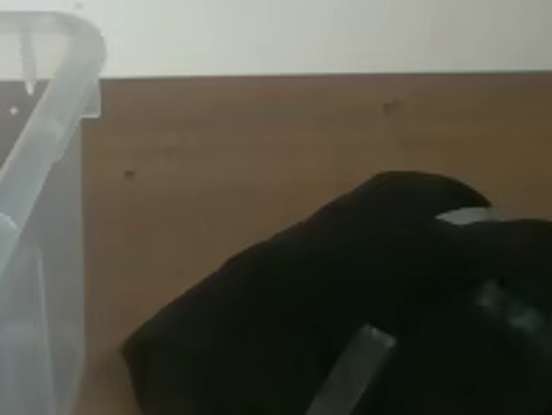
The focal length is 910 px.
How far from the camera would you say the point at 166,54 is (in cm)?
61.5

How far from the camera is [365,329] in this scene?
310 mm

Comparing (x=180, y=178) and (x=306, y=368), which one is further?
(x=180, y=178)

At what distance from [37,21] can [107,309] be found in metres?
0.135

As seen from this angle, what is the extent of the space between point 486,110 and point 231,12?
0.179 meters

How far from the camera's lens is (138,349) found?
0.335m

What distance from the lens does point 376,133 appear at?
21.92 inches

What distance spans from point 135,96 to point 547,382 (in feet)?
1.207

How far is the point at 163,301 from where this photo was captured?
41.0cm

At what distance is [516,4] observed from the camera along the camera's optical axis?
61.0cm

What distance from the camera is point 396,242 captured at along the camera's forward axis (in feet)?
1.180

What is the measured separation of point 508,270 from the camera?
34.7 centimetres

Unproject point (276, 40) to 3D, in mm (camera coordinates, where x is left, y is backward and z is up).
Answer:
(0, -614, 113)

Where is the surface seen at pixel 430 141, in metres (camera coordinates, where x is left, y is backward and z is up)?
(-0.092, -0.546, 0.040)

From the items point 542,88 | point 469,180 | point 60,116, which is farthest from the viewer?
point 542,88

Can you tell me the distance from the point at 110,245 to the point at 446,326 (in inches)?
7.65

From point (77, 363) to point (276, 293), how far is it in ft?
0.295

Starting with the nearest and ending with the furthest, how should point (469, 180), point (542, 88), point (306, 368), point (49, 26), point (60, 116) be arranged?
point (60, 116) → point (306, 368) → point (49, 26) → point (469, 180) → point (542, 88)

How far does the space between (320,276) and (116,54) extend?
0.327m

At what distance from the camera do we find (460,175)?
512mm

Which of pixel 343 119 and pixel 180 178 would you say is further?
pixel 343 119

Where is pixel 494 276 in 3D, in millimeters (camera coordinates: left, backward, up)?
(-82, -344, -26)

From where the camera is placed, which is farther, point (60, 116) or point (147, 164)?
point (147, 164)
